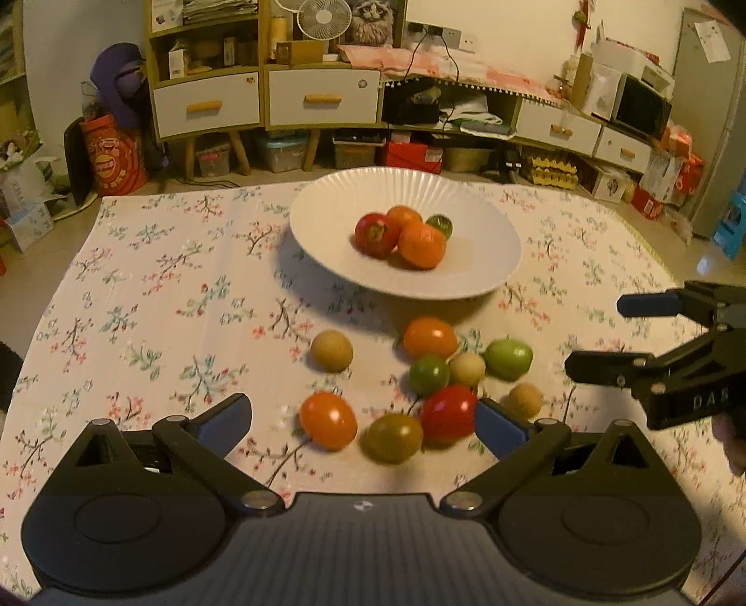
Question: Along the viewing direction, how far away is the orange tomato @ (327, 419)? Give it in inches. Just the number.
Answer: 7.4

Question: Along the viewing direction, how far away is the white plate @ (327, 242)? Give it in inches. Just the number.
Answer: 11.3

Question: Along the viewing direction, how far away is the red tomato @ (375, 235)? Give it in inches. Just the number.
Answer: 11.3

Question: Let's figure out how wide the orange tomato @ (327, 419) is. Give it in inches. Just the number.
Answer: 1.4

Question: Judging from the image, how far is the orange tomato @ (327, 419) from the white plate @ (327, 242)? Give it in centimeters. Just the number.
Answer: 15.6

